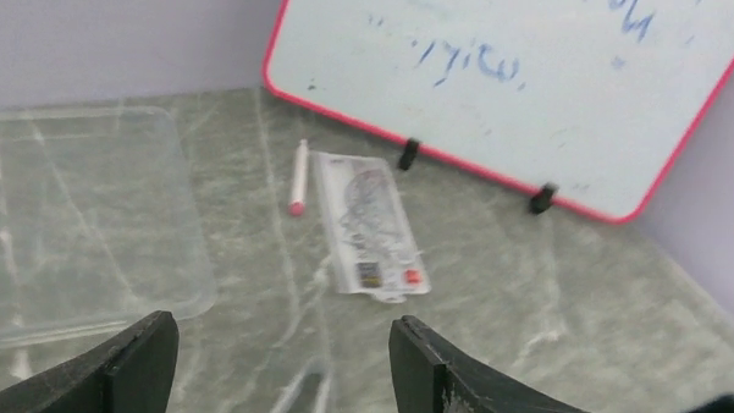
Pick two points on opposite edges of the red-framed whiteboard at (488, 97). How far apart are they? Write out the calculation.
True size ≈ 42.0 cm
Edge pixels: (280, 97), (716, 97)
Size in pixels = 716 - 280 = 436 px
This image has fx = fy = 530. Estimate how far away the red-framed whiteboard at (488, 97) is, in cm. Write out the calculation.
Distance from the camera = focal length * true size / size in pixels = 530 * 42.0 / 436 = 51.1 cm
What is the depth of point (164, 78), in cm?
56.1
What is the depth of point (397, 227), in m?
0.50
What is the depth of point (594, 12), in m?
0.48
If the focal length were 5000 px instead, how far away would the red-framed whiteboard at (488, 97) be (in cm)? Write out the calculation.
Distance from the camera = focal length * true size / size in pixels = 5000 * 42.0 / 436 = 481.7 cm
